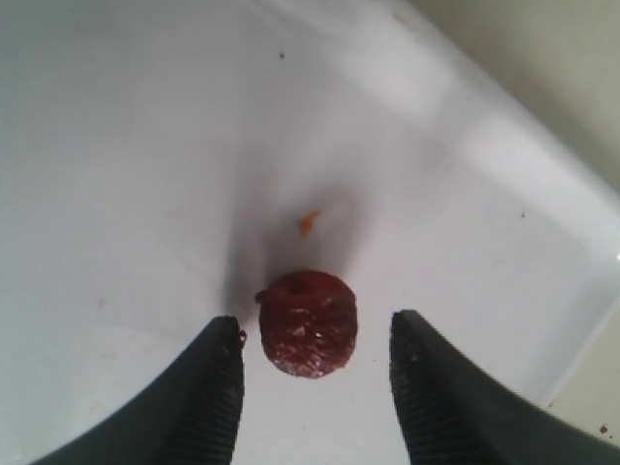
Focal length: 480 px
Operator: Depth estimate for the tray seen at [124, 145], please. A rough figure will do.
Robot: 10cm.
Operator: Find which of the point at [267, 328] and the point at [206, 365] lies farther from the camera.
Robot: The point at [267, 328].
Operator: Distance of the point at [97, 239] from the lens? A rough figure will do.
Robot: 11cm.
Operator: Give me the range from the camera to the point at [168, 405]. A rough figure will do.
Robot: 8cm.
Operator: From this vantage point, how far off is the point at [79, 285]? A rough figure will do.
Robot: 11cm.
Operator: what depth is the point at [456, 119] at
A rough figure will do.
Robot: 14cm.
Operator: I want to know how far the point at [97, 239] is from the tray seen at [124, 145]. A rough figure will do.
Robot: 2cm.
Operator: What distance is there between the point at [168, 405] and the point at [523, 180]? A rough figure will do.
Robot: 13cm.
